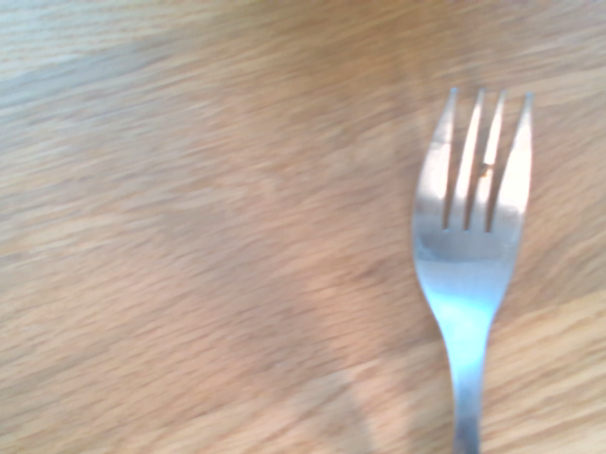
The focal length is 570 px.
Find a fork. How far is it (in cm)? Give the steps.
Pixel: (464, 259)
Edge pixels: (414, 259), (510, 276)
Apparent span = sqrt((510 - 414)^2 + (276 - 259)^2) = 97 px
Physical span ≈ 2.4 cm
Depth = focal length * physical span / apparent span = 570 * 2.4 / 97 = 14.1 cm
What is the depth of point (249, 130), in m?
0.149
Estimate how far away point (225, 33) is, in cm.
15.0
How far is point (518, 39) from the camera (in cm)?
15.1
